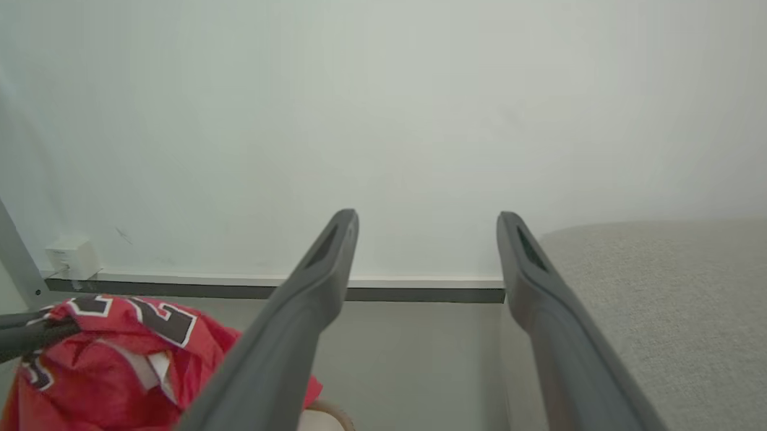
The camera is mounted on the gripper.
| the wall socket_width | 0.101 metres |
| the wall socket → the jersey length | 0.866 metres |
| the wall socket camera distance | 0.815 metres |
